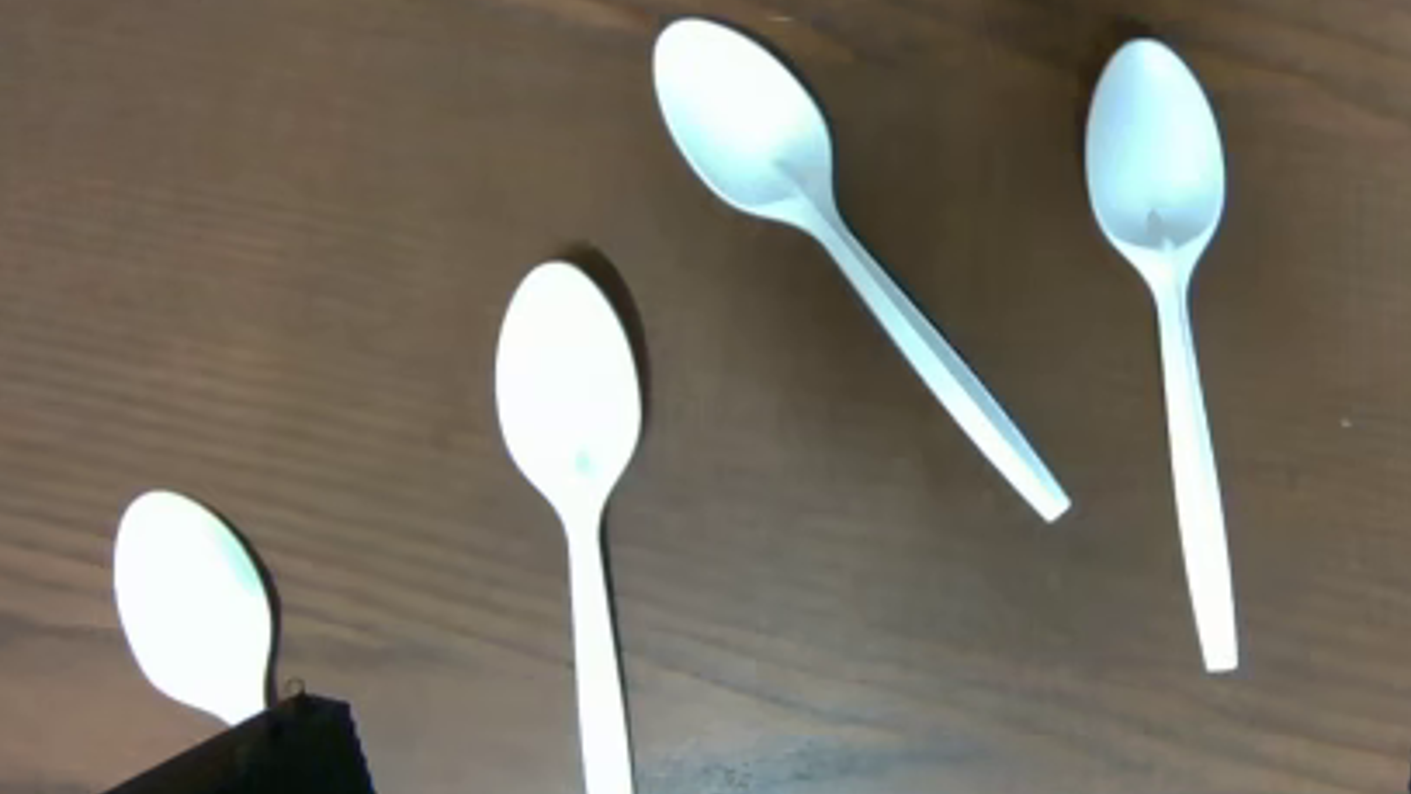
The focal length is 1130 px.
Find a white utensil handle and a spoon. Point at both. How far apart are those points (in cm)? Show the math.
White utensil handle: at (941, 365), depth ≈ 30.6 cm
Spoon: at (747, 123), depth ≈ 31.0 cm
Gap across the image ≈ 8.5 cm
Depth gap = 31.0 - 30.6 = 0.4 cm
Total distance = √(gap across the image² + depth gap²) = √(8.5² + 0.4²) = 8.5 cm
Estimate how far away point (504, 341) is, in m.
0.307
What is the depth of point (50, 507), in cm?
30.7
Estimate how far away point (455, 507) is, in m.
0.305
